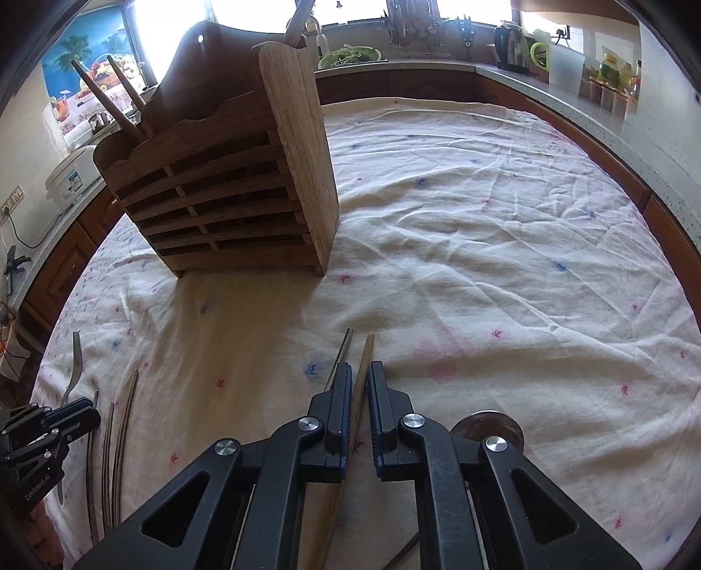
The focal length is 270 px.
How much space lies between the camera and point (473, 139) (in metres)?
0.269

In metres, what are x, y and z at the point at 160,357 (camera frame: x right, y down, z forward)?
(-0.137, 0.039, 0.149)

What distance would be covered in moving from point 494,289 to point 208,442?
18.0cm

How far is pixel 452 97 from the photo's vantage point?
80.4cm

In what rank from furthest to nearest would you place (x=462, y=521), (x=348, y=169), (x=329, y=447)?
(x=348, y=169) > (x=329, y=447) > (x=462, y=521)

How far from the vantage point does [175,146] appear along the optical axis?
0.098 meters

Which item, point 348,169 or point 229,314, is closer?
point 229,314

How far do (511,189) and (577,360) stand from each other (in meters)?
0.163

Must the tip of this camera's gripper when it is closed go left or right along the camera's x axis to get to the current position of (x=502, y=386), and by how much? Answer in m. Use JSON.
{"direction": "right", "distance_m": 0.068}

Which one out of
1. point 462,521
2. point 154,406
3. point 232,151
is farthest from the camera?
point 154,406

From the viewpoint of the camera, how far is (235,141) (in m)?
0.099

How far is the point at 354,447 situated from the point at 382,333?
59 millimetres

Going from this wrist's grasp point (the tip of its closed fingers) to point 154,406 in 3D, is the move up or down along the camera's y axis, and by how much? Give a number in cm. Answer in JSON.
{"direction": "down", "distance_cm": 3.1}

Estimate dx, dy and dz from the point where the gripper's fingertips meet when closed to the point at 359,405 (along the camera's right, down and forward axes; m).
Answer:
(0.000, 0.012, -0.011)

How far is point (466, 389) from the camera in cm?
11.4

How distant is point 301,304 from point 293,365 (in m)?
0.038

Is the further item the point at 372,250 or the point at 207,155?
the point at 372,250

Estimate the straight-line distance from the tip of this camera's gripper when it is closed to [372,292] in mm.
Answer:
49

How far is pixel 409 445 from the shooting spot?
69 millimetres

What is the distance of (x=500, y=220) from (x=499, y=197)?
33mm

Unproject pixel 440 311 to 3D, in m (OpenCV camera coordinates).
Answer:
(0.045, 0.006, 0.140)

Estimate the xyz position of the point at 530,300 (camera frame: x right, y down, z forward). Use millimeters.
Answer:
(101, 0, 133)

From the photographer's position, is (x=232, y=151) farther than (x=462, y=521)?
Yes

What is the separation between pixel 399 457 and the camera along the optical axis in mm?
64

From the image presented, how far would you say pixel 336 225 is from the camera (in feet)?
0.624

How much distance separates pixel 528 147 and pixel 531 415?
32.1cm

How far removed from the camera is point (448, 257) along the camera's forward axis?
161mm
